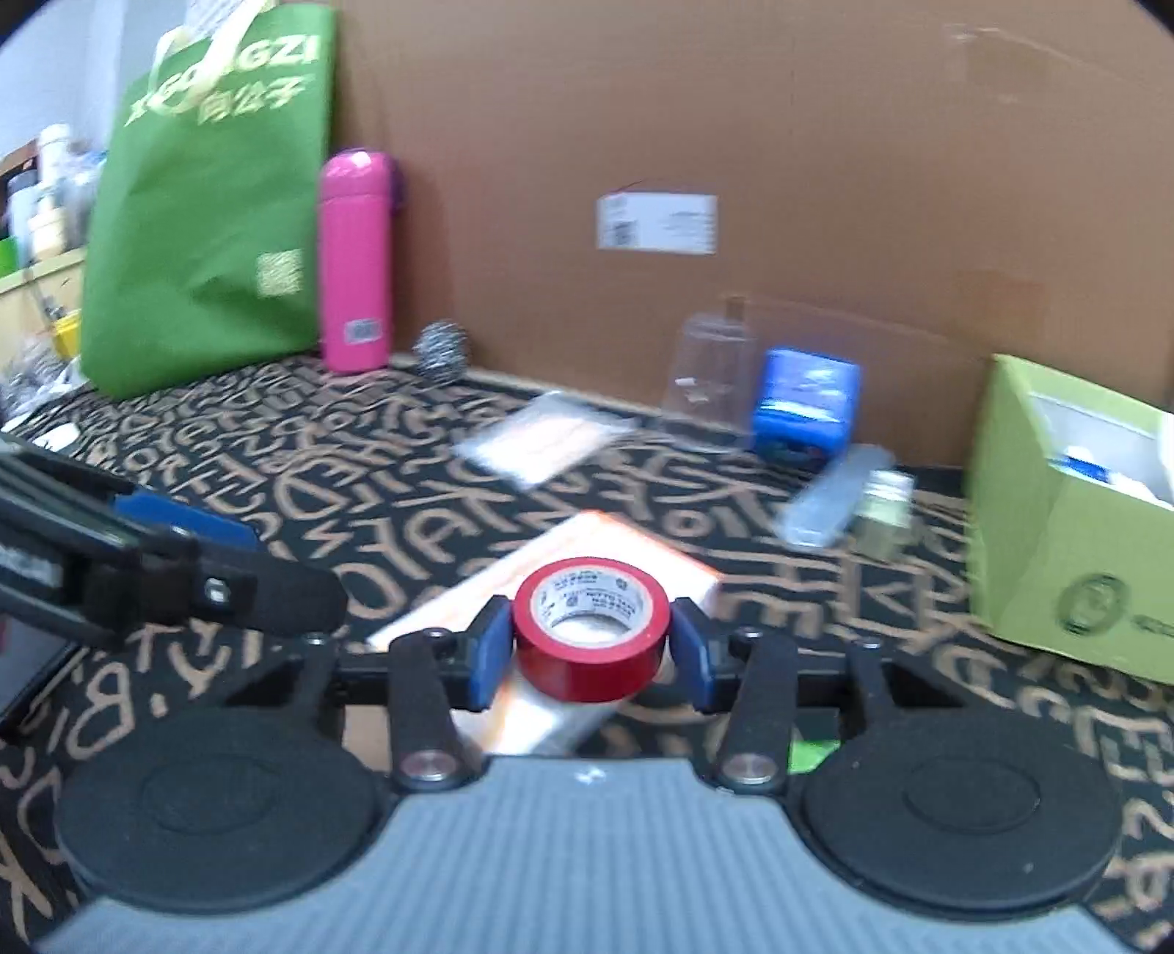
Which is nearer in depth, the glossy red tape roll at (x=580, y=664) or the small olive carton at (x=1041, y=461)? the glossy red tape roll
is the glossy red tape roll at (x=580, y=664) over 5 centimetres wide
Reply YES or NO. NO
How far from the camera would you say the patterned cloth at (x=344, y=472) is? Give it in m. 0.30 metres
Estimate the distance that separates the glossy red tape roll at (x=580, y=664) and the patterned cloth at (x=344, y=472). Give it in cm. 24 centimetres
